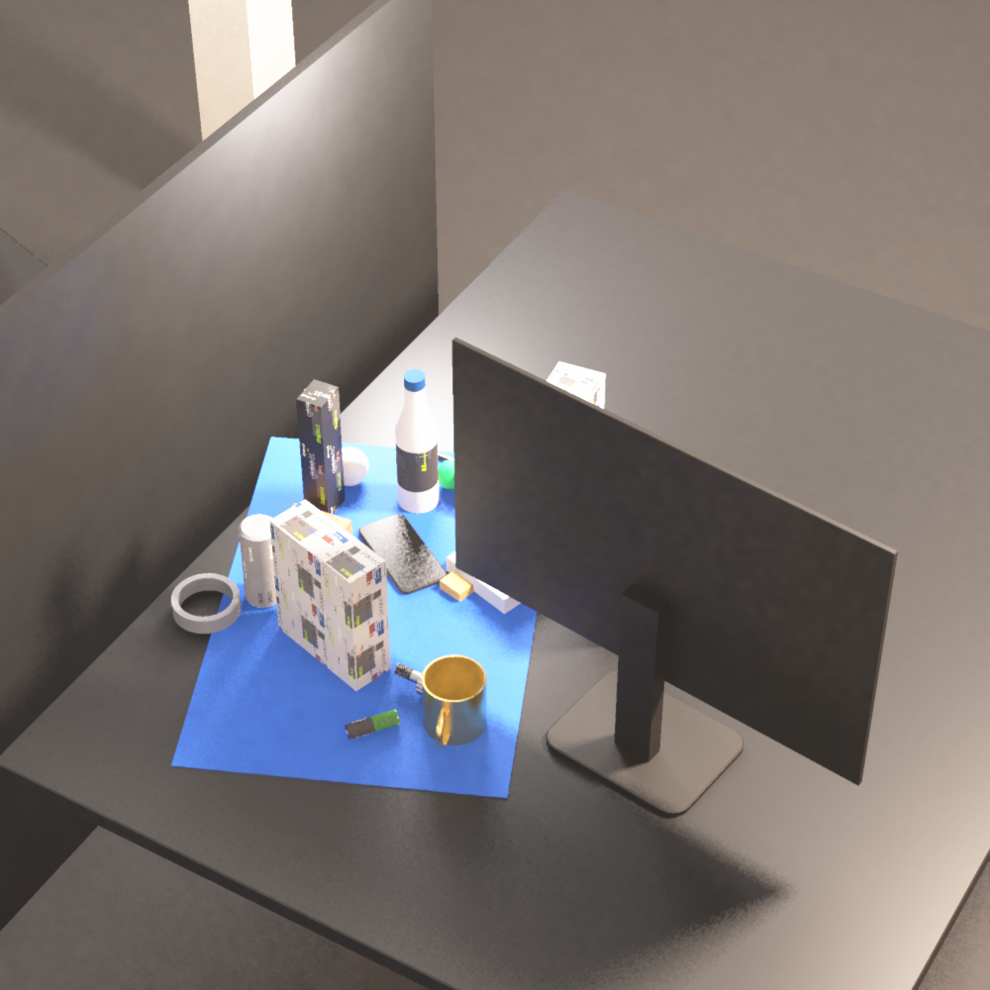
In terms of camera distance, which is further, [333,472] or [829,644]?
[333,472]

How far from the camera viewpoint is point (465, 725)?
3.018 meters

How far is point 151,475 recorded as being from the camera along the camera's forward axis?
364.7 centimetres

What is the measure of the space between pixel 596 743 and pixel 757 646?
0.337m

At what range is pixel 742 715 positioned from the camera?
2875 millimetres

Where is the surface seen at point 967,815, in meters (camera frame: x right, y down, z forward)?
(0.598, 0.405, 2.954)

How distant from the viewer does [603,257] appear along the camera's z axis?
12.596 ft

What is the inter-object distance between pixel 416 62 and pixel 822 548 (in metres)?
1.614

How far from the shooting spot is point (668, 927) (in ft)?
9.264

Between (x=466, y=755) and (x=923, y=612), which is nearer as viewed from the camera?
(x=466, y=755)

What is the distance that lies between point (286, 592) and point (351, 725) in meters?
0.213

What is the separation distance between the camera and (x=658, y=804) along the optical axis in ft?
9.693

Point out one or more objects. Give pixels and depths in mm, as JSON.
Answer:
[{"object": "monitor", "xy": [666, 586], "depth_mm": 2831}]

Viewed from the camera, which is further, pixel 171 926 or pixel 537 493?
pixel 171 926

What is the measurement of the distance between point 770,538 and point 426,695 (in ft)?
1.867

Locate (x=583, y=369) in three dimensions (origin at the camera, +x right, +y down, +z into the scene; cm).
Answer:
(12.7, -17.9, 333.4)

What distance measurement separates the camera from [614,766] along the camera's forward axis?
3.002m

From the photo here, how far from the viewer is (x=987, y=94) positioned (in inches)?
218.66
